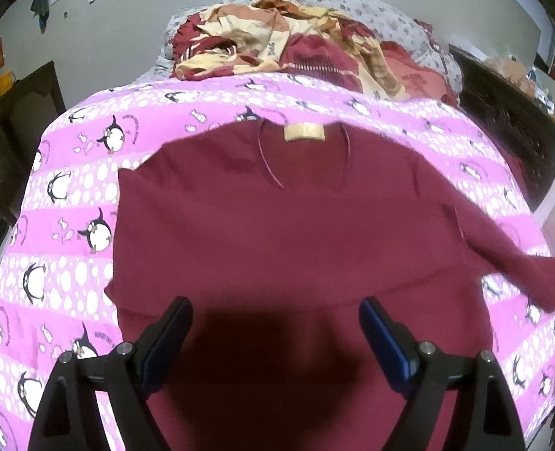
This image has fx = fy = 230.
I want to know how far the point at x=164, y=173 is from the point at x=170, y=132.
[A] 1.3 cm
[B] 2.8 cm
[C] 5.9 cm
C
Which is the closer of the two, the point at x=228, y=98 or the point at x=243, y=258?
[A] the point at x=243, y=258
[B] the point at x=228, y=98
A
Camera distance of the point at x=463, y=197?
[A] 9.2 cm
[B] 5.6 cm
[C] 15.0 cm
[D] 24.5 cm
D
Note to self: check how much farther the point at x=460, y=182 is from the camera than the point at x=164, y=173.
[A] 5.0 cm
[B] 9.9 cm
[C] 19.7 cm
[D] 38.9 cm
A
